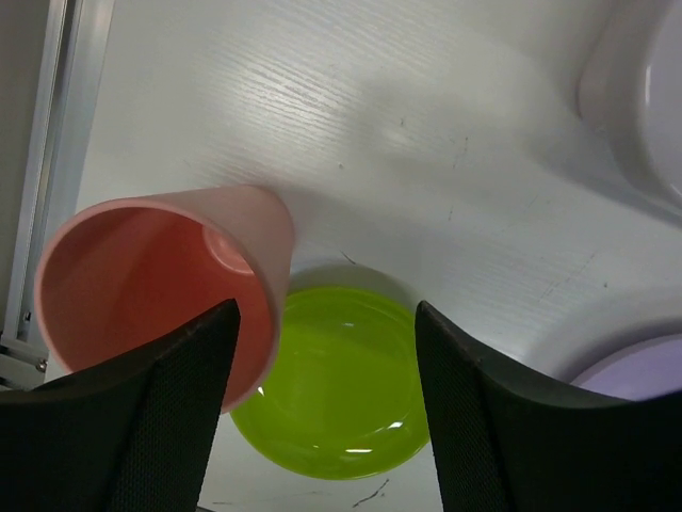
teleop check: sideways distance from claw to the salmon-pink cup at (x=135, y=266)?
89 mm left to line up with the salmon-pink cup.
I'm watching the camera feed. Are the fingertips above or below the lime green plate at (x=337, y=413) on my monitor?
The fingertips appear above the lime green plate at (x=337, y=413) in the image.
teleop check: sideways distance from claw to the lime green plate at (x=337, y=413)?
3 mm right to line up with the lime green plate.
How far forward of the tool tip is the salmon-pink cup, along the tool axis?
Approximately 37 mm.
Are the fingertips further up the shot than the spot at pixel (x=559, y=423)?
Yes.
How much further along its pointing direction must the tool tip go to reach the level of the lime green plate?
I'd say 24 mm.
